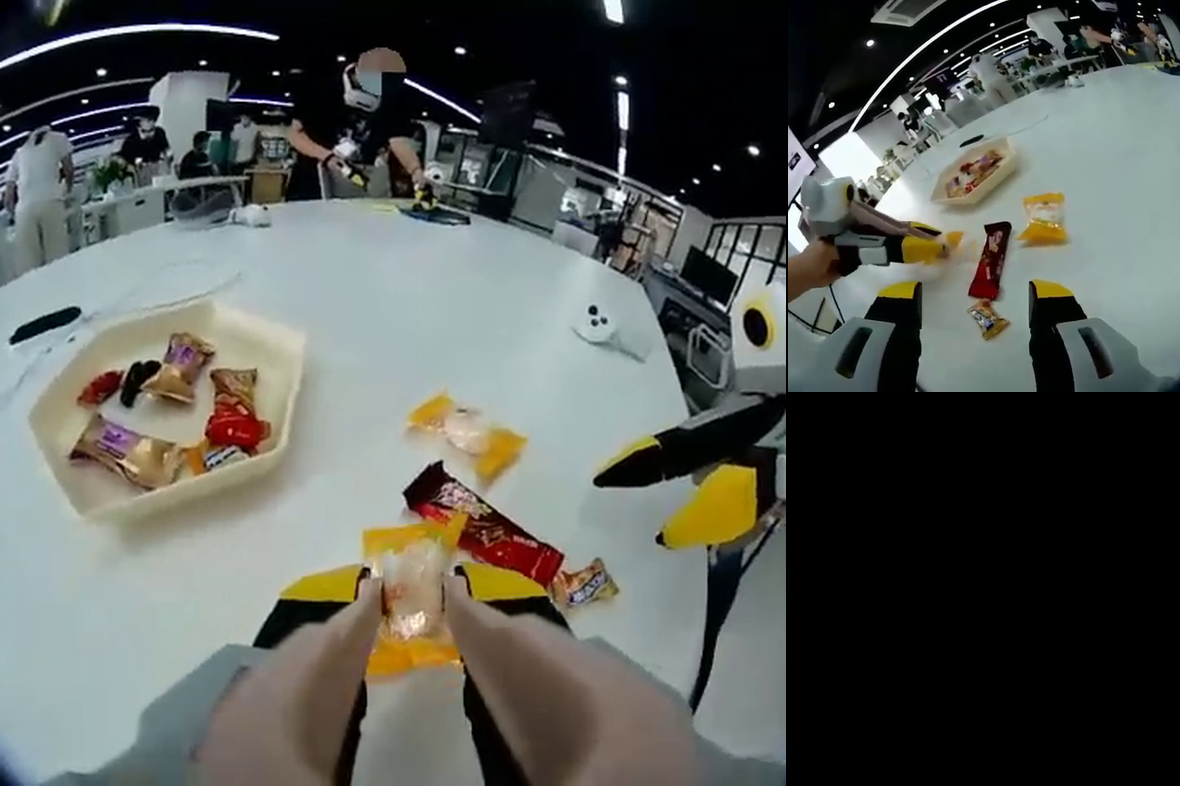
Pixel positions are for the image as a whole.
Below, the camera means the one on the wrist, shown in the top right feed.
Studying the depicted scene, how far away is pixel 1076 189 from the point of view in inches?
7.85

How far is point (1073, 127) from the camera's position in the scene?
1.039 ft

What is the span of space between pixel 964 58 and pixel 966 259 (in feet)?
20.894

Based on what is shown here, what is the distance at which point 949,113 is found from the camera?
179.8 cm

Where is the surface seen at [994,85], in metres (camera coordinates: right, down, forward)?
(0.153, -1.489, 1.981)

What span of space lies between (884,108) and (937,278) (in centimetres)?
631.9

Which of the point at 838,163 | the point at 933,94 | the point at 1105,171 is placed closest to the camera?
the point at 1105,171

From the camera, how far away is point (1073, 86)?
0.562 m

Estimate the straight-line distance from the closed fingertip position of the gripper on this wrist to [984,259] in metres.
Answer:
0.058

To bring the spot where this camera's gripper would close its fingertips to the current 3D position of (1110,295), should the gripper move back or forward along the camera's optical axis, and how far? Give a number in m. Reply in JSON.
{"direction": "back", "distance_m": 0.032}

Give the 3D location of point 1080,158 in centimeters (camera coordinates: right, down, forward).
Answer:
(15.1, -5.9, 23.8)

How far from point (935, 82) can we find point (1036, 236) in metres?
3.072

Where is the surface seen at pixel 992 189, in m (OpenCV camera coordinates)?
(0.015, -0.011, 0.305)

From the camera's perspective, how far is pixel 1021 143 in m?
0.389

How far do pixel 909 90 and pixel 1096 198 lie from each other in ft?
20.474

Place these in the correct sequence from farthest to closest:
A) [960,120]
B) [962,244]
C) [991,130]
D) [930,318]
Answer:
[960,120]
[991,130]
[962,244]
[930,318]

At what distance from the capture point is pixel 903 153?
331.8 cm

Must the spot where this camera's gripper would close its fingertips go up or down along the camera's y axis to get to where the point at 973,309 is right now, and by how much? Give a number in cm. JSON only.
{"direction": "down", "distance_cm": 5.5}

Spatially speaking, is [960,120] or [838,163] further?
[838,163]

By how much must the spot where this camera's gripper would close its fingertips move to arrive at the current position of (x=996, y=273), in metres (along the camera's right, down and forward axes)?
(0.008, 0.019, 0.039)

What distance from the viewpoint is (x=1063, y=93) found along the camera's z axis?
21.79 inches

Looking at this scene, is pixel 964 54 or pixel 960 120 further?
pixel 964 54

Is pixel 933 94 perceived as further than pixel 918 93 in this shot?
No

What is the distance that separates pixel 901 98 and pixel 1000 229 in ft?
19.999

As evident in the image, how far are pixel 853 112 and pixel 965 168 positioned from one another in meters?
5.074

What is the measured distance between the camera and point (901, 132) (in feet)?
16.382

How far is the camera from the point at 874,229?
0.173m
